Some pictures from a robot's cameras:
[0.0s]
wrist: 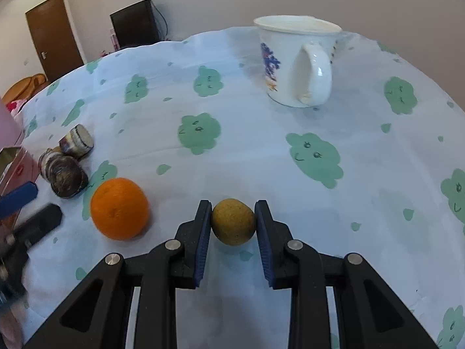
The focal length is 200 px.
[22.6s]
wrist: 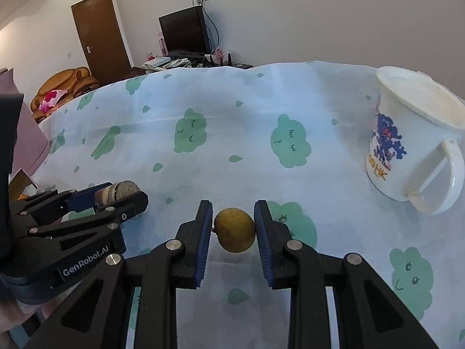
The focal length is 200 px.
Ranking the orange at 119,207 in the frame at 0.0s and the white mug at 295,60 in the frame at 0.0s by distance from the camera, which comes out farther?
white mug
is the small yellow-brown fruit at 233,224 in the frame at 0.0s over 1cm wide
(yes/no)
Yes.
